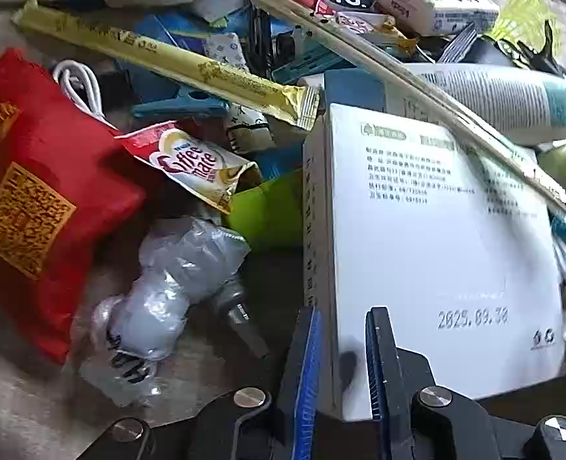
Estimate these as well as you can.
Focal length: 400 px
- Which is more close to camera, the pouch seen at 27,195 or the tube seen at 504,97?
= pouch
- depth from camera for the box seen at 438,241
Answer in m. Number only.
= 0.149
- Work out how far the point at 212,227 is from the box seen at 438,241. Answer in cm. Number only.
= 9.0
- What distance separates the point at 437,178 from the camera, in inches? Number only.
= 6.2
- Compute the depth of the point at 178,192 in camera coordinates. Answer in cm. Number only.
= 17.8
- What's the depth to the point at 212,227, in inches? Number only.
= 6.3
